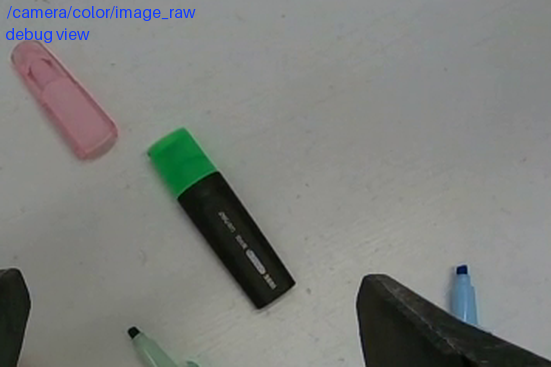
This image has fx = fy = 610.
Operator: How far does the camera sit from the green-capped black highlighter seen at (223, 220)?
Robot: 31.5 cm
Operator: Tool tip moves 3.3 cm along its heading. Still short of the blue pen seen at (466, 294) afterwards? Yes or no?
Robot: yes
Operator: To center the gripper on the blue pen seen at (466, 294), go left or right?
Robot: right
